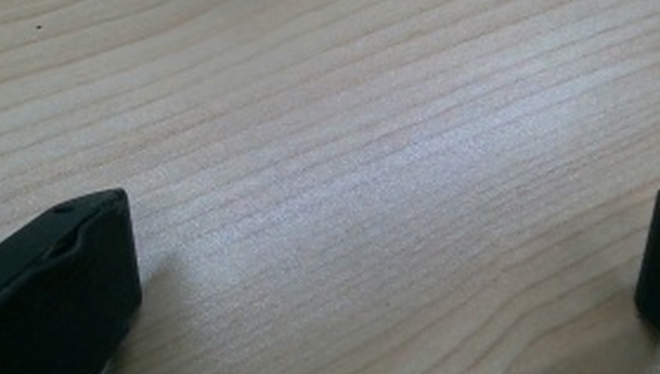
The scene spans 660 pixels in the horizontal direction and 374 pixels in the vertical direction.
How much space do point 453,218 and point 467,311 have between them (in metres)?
0.019

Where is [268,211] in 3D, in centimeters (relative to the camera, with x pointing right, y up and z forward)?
(-1.2, -0.5, 10.5)

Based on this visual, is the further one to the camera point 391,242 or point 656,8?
point 656,8

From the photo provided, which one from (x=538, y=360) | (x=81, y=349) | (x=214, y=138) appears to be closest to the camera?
(x=81, y=349)

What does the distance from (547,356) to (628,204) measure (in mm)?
37

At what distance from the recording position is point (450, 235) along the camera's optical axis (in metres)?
0.102

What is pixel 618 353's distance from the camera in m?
0.092

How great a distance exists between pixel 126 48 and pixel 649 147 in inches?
4.80

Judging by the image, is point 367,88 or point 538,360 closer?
point 538,360

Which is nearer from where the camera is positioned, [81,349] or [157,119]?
[81,349]

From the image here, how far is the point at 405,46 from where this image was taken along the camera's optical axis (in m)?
0.123

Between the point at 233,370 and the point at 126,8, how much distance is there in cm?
9.2

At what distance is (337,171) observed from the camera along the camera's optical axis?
109 mm

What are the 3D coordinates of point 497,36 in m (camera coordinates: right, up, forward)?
(0.041, 0.037, 0.124)

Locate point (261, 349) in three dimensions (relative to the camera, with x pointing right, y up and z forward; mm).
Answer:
(-12, -29, 93)

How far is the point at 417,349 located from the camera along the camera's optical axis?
0.306 feet

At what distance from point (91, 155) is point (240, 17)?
4.9 centimetres

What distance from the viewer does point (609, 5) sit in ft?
0.420

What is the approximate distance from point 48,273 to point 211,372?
3.8 cm

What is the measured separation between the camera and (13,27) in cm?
12.6

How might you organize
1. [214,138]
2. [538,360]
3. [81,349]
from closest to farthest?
[81,349]
[538,360]
[214,138]

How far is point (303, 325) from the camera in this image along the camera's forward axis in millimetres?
95

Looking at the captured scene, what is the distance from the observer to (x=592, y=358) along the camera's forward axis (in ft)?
0.302
